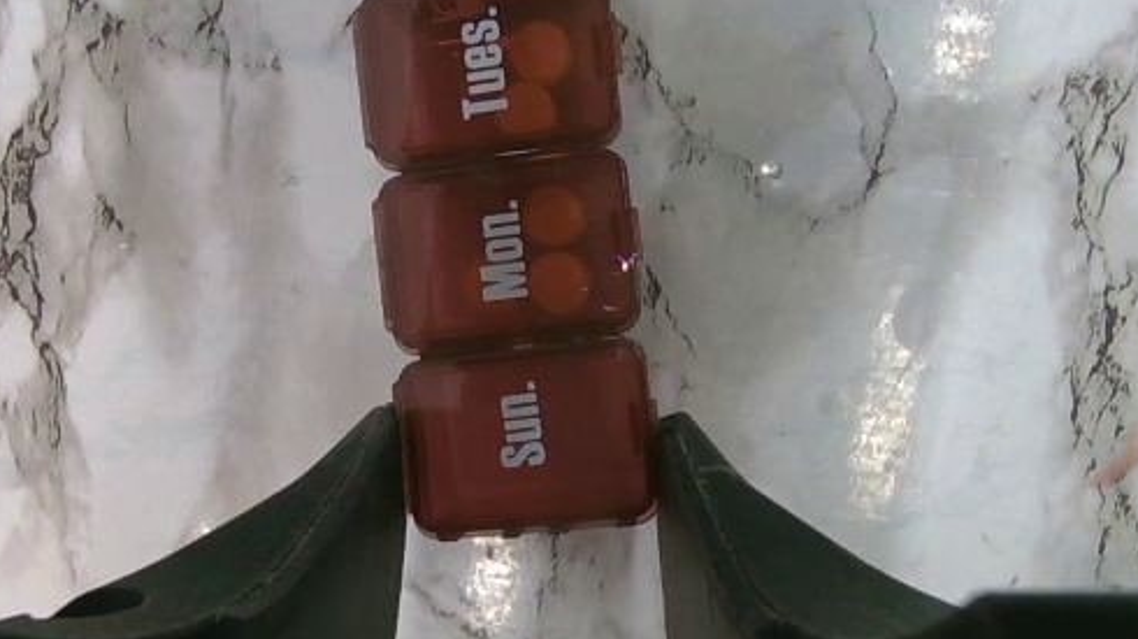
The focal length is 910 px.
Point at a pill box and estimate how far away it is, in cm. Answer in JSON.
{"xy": [535, 438], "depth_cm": 14.0}
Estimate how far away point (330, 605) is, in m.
0.096
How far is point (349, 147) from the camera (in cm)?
16.9
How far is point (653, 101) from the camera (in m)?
0.164
